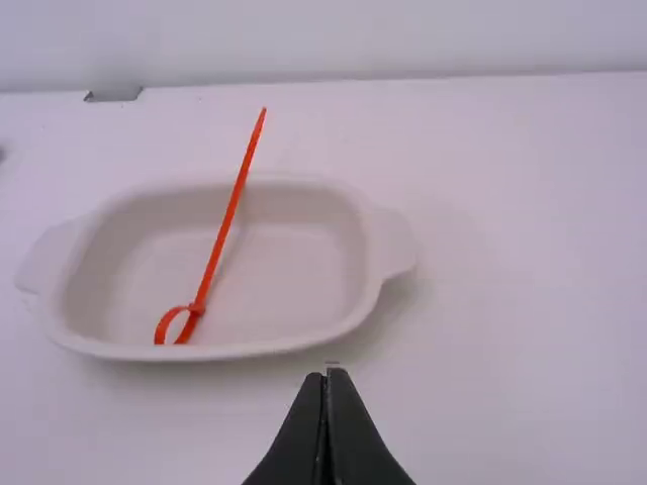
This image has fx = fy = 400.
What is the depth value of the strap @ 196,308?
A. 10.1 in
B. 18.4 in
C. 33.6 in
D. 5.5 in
A
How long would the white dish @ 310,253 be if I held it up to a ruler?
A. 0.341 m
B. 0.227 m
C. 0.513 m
B
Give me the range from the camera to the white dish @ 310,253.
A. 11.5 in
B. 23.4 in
A
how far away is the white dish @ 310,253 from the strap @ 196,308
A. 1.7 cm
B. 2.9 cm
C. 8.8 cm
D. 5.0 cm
C
